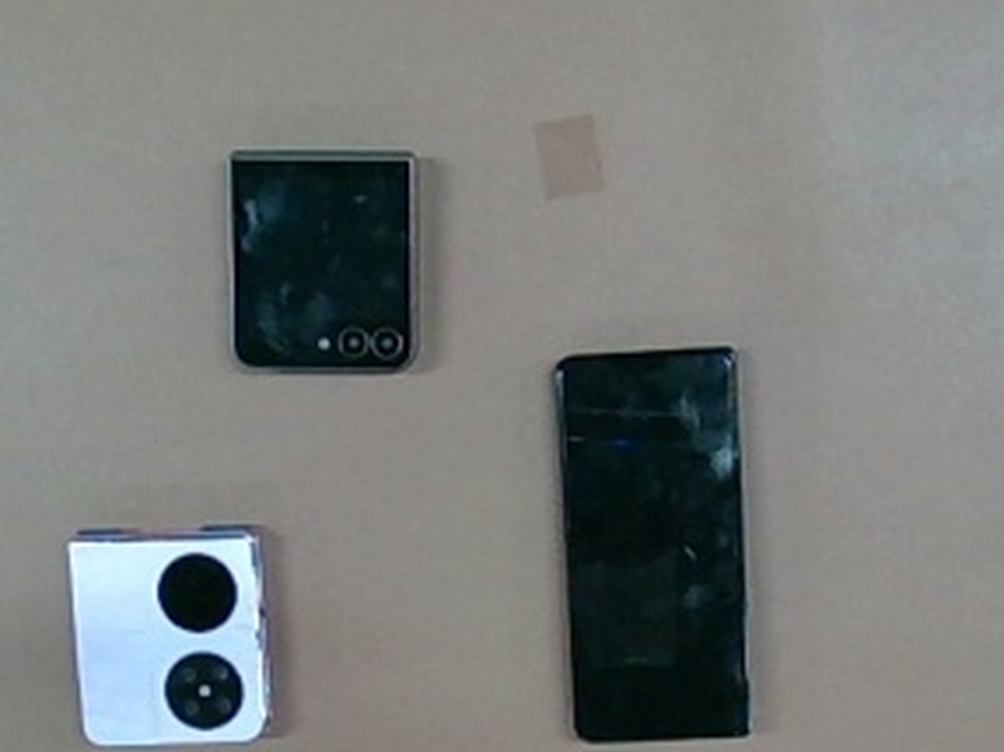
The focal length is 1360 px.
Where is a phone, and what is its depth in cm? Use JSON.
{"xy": [652, 421], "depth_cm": 54.1}
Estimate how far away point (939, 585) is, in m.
0.55
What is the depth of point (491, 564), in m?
0.55
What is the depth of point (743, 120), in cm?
53.1
